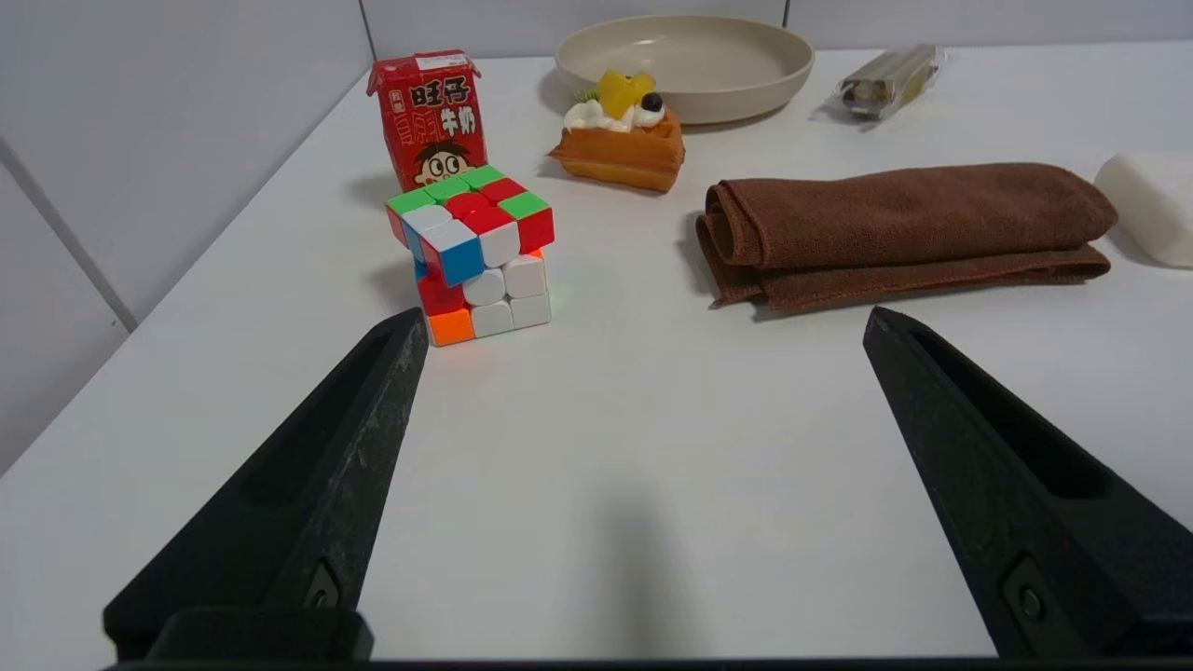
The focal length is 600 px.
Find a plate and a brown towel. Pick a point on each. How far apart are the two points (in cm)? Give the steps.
Plate: pixel (727, 63), depth: about 55.0 cm
Brown towel: pixel (871, 236), depth: about 27.8 cm
Offset in the image plane: about 20.2 cm
Depth offset = 55.0 - 27.8 = 27.2 cm
Total distance = sqrt(offset in the image plane^2 + depth offset^2) = sqrt(20.2^2 + 27.2^2) = 33.9 cm
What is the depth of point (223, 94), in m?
0.38
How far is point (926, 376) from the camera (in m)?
0.10
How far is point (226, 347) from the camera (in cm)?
29.0
